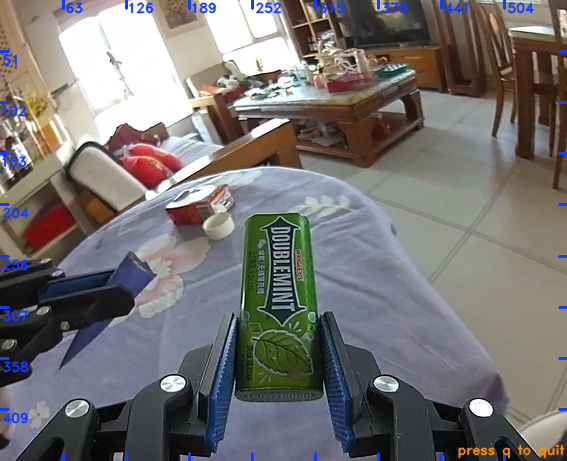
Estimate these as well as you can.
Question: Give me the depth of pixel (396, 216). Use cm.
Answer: 146.0 centimetres.

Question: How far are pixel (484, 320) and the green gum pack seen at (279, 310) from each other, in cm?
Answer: 104.6 centimetres.

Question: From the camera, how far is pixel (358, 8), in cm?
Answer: 303.5 centimetres.

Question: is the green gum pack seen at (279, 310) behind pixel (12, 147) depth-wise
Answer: No.

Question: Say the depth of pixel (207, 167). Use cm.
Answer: 111.8 centimetres.

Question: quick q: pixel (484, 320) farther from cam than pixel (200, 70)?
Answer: No.

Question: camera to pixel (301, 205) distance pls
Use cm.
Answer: 37.0 centimetres.

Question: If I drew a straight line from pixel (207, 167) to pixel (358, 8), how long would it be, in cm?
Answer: 327.8 centimetres.

